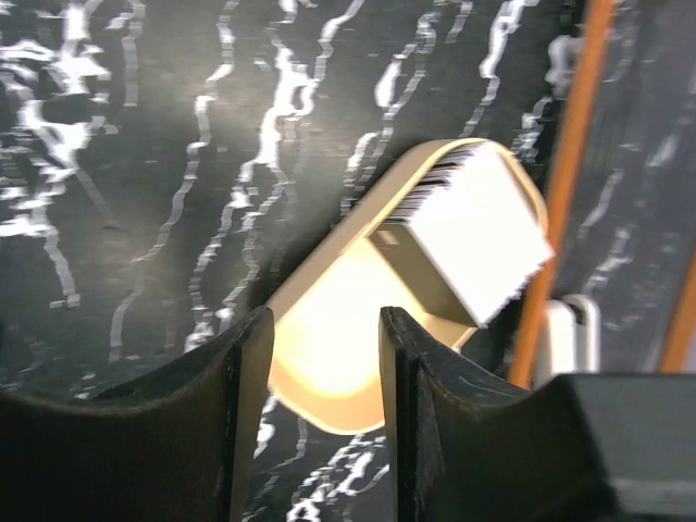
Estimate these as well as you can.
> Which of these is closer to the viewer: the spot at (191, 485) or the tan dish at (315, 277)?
the spot at (191, 485)
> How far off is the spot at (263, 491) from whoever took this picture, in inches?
11.9 inches
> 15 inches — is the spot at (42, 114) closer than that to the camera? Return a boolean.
true
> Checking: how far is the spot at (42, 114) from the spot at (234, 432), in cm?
19.3 centimetres
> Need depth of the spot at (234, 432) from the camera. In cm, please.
9.9 centimetres
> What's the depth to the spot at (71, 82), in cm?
20.2 centimetres
